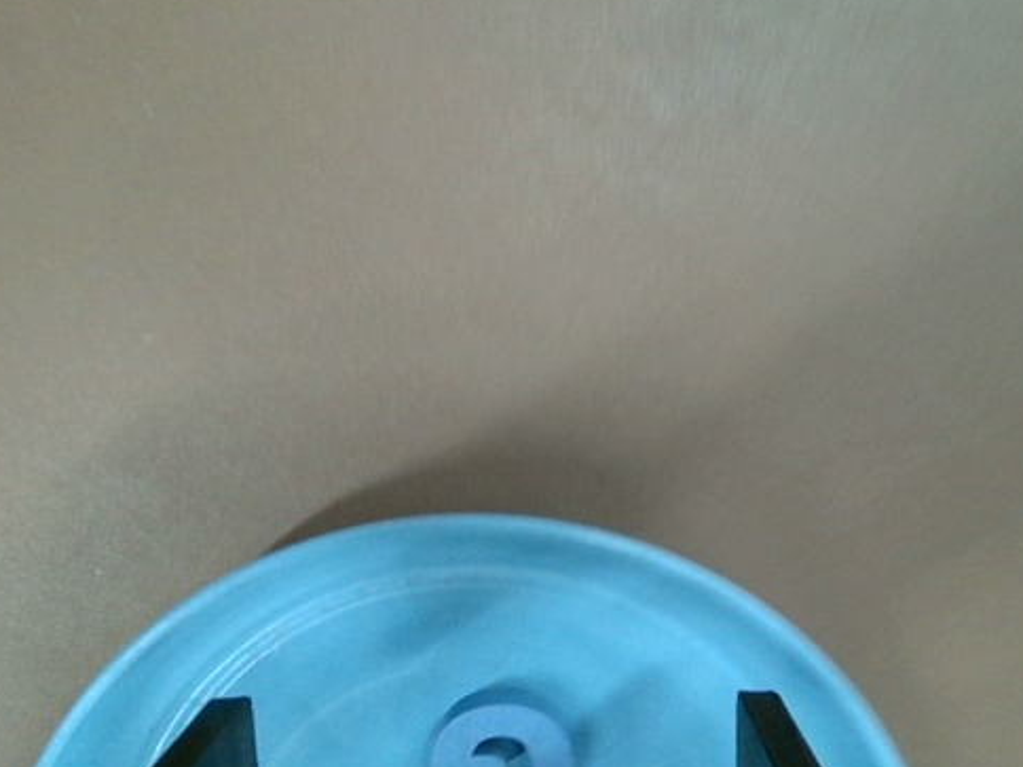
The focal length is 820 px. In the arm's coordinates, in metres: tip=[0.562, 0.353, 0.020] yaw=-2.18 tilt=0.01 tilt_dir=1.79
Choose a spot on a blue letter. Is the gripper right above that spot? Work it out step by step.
Blue letter: pixel (506, 763)
Spot straight below the gripper: (501, 667)
Error right in the image ≈ 0.001 m
Error up in the image ≈ -0.020 m
Image right, in the arm's axes = (cos(yaw), sin(yaw)) = (cos(-2.18), sin(-2.18)) = (-0.572, -0.820)
Image up, in the arm's axes = (-sin(yaw), cos(yaw)) = (0.820, -0.572)
Move = error right * image right + error up * image up = 0.001 * (-0.572, -0.820) + (-0.020) * (0.820, -0.572) = (-0.017, 0.011) m
Goal = tip + move = (0.562, 0.353) + (-0.017, 0.011) = (0.545, 0.364) m
Length of the move = sqrt((-0.017)^2 + 0.011^2) = 0.02025 m
Lined up (within 0.02 m)? 0.02025 >= 0.02, so no
